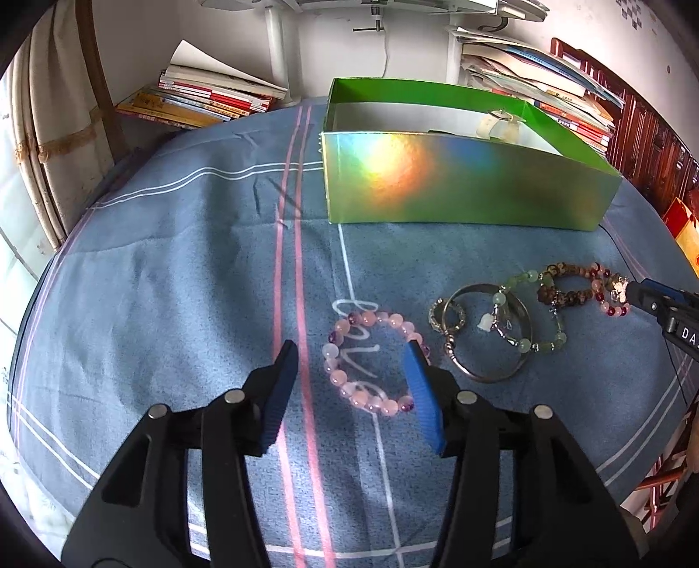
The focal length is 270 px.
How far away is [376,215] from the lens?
191mm

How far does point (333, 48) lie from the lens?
407 millimetres

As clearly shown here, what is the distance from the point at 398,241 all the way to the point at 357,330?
0.245 ft

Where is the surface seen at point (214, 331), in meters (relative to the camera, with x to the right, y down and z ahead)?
(-0.080, 0.032, 0.144)

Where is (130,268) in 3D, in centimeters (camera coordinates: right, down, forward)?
(-19.6, -0.8, 18.2)

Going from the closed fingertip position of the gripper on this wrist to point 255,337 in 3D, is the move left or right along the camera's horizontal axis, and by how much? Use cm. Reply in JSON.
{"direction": "left", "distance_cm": 5.2}

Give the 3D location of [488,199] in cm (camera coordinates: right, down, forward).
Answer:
(10.3, -5.8, 17.5)

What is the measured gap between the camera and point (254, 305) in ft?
0.51

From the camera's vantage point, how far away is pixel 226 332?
0.472ft

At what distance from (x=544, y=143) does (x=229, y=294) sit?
0.39 m

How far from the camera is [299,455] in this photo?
103 millimetres

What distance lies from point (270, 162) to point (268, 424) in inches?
10.57

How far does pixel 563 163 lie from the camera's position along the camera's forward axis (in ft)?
0.46

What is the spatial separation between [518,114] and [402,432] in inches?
16.24

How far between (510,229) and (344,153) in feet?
0.49

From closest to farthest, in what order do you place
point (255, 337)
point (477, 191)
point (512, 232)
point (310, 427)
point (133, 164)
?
point (310, 427) < point (255, 337) < point (477, 191) < point (512, 232) < point (133, 164)

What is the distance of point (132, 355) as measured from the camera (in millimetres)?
133

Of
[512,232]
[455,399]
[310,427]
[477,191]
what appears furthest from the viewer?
[512,232]

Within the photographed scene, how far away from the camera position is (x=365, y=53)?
420 mm

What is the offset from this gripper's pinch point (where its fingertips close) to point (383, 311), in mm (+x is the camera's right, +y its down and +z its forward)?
(20, -15, 23)

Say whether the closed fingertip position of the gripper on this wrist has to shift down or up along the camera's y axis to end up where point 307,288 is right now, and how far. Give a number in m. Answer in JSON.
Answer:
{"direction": "up", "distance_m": 0.028}

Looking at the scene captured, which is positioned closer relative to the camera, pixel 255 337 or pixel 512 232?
pixel 255 337

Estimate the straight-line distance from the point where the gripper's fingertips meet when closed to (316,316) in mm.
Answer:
31

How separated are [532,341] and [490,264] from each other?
6.3cm

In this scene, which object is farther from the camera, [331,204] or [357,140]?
[331,204]

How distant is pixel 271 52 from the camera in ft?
1.14

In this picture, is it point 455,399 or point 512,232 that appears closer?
point 455,399
